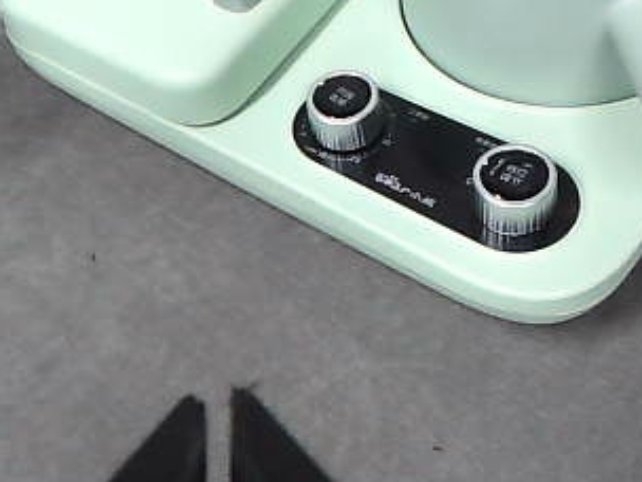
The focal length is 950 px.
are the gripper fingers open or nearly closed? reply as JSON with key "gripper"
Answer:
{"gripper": "nearly closed"}
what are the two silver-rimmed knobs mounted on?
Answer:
They're on a black panel on the mint green appliance.
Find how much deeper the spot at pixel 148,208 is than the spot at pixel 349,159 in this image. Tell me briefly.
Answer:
It's 6.8 centimeters farther away.
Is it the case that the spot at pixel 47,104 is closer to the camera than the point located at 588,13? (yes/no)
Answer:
no
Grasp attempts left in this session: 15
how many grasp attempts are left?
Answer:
There are 15 grasp attempts left.
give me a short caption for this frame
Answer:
Countertop appliance on a grey surface
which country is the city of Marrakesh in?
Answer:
Marrakesh is in Morocco.
